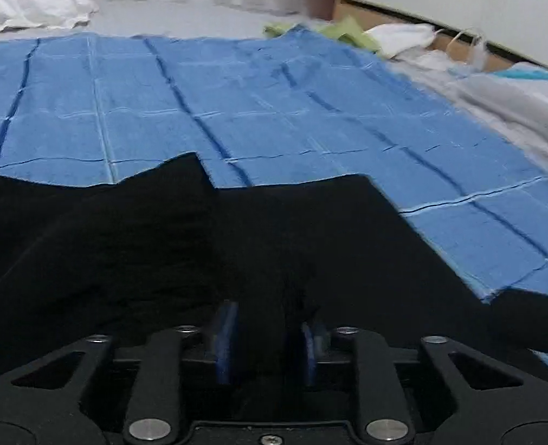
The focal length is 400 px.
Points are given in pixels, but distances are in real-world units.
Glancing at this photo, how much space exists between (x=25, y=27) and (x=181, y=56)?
529 mm

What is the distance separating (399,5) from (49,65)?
1.142 meters

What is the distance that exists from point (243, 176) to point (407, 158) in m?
0.190

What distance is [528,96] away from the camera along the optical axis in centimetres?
60.9

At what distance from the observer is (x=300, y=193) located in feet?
0.892

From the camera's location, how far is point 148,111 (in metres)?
0.402

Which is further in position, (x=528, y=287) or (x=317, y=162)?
(x=317, y=162)

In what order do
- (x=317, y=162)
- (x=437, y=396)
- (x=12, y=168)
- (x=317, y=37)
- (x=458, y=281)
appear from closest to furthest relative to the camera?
(x=437, y=396)
(x=458, y=281)
(x=12, y=168)
(x=317, y=162)
(x=317, y=37)

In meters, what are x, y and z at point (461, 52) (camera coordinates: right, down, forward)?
(0.520, -0.469, 0.967)

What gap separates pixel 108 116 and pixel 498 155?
467 millimetres

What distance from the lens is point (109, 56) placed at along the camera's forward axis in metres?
0.530

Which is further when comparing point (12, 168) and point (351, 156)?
point (351, 156)

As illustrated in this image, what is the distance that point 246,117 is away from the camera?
0.434 meters

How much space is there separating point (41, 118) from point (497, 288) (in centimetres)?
42.6

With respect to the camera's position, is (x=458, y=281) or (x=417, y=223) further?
(x=417, y=223)

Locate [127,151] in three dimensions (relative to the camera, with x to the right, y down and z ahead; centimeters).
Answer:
(-12.3, -5.9, 32.2)

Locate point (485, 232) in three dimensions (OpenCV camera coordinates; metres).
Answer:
(0.180, 0.009, 0.311)

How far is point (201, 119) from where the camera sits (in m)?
0.407

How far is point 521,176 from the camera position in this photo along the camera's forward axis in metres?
0.424

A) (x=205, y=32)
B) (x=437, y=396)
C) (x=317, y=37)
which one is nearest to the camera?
(x=437, y=396)

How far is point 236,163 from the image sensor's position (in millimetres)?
338

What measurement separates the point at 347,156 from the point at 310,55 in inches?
15.54

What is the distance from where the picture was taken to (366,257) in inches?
9.36
